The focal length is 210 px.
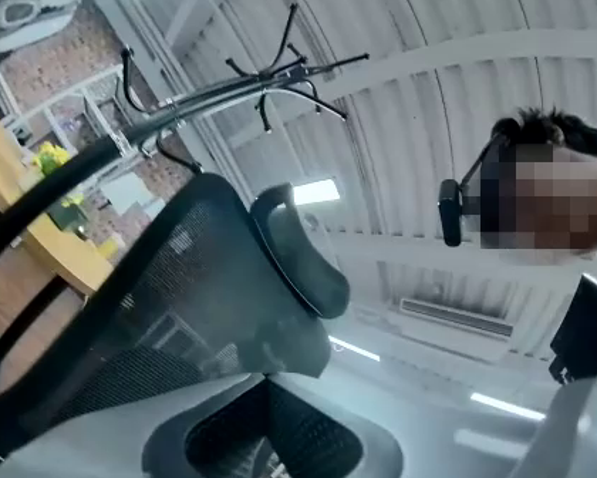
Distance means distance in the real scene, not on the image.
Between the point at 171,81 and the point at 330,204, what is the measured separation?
2545mm

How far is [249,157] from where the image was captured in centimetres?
243.3

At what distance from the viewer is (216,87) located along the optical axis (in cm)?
35.6

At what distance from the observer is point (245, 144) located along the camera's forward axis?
2.310 m

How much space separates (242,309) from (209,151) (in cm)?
273.3

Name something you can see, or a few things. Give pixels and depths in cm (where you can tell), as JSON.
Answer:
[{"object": "black coat stand", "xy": [283, 81], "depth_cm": 46.0}, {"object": "ceiling", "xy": [483, 81]}]

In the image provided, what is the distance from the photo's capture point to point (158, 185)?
7.000 feet

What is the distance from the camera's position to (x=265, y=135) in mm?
2114

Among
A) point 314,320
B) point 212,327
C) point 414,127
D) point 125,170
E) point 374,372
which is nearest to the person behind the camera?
point 212,327

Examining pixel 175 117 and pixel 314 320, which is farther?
pixel 314 320

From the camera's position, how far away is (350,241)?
242.8 centimetres

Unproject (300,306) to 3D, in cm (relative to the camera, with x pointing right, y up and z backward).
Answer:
(0.7, -14.0, -43.3)

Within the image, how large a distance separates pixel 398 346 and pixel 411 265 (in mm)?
1564

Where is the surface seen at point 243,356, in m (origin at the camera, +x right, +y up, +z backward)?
(-0.084, -0.191, -0.307)

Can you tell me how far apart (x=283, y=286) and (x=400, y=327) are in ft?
8.377

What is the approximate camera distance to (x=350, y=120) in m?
1.715

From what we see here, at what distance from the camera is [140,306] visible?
0.655 ft

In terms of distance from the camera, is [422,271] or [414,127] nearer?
[414,127]
